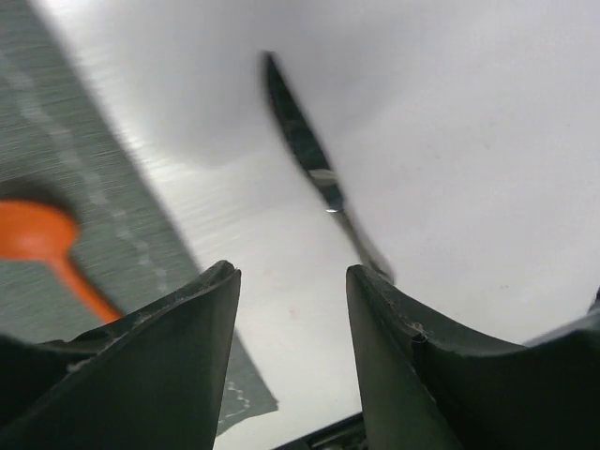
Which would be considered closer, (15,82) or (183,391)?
(183,391)

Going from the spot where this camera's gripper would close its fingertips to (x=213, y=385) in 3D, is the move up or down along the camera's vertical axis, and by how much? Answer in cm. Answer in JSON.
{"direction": "down", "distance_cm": 2.9}

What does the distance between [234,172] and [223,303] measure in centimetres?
8.3

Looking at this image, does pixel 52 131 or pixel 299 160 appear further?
pixel 299 160

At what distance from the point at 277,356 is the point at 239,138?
0.189 m

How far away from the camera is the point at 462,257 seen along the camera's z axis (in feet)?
0.925

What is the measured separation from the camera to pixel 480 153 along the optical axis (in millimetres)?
223

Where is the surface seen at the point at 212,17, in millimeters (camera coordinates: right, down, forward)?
(-33, -80, 142)

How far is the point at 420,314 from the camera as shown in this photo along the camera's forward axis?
8.9cm

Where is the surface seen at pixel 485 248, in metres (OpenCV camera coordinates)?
(0.145, 0.021, 0.283)

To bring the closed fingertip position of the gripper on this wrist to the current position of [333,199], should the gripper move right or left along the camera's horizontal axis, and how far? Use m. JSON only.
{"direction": "right", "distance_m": 0.023}

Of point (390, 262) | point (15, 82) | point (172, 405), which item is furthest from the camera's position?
point (390, 262)

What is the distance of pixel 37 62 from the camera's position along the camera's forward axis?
5.28 inches

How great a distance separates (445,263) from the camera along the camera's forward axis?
0.281 metres

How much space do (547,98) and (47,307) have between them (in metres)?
0.307

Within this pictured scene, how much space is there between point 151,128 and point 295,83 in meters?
0.067

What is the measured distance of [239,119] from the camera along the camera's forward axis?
0.169 metres

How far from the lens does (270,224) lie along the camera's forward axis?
0.211 m

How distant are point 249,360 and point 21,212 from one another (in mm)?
190

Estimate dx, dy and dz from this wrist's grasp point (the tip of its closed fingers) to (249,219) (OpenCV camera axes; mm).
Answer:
(-24, -20, 55)

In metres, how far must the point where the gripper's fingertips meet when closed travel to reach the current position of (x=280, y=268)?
0.086

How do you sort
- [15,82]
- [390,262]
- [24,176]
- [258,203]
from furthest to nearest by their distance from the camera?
[390,262] → [258,203] → [24,176] → [15,82]

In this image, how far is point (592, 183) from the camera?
0.271 meters

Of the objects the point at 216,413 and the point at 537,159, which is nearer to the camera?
the point at 216,413

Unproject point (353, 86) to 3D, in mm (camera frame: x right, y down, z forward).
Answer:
(27, -65, 175)

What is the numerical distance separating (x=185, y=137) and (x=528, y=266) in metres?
0.303

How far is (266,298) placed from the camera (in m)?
0.247
